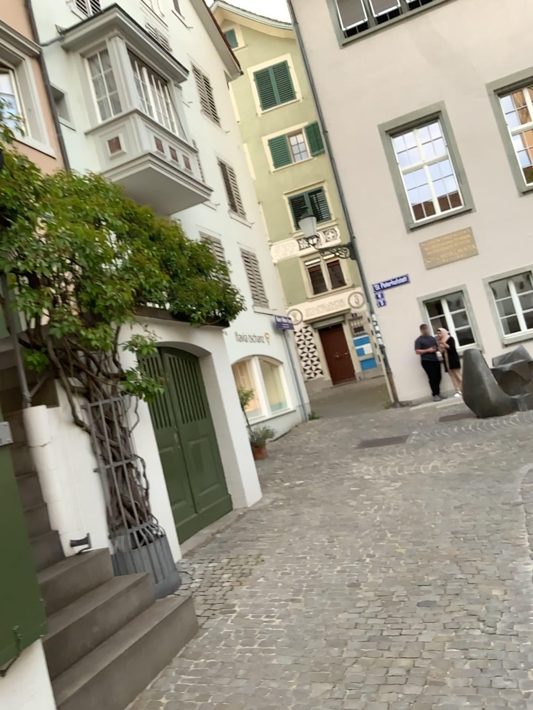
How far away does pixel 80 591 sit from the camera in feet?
11.0

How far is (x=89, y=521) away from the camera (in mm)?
4199

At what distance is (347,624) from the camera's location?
339 centimetres

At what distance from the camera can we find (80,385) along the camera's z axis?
14.2ft

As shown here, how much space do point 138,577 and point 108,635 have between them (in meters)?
0.56

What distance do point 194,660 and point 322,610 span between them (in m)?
0.83

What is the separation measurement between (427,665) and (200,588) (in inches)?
76.9

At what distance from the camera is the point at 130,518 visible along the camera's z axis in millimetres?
4434

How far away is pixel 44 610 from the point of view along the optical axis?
3.01m

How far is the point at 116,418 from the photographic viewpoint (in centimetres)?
458

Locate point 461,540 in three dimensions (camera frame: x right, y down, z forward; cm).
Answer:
(144, 140, 445)

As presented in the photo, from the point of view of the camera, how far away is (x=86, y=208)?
14.6ft

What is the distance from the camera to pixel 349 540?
4.87 meters

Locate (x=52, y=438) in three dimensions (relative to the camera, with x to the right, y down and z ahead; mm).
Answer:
(-1449, 576, 4023)

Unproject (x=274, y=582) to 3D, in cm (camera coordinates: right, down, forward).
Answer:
(5, 162, 421)
